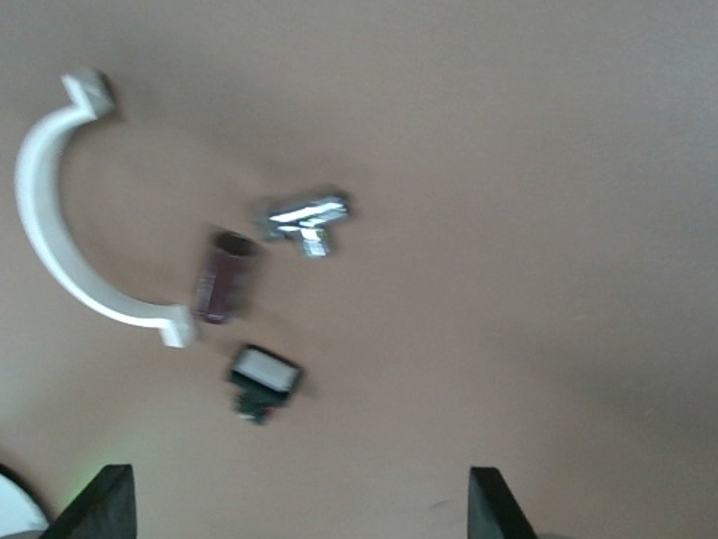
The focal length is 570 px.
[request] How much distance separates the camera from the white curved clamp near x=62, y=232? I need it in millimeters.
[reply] Approx. 421 mm.
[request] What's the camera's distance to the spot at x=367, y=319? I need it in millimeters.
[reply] Approx. 397 mm.
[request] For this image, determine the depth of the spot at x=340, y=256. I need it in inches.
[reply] Approx. 15.0 in.
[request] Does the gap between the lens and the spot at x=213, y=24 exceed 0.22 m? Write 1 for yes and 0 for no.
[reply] 1
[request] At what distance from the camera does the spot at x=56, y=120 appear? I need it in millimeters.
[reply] Approx. 366 mm.
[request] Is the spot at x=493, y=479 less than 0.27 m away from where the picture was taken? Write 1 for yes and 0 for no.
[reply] 1
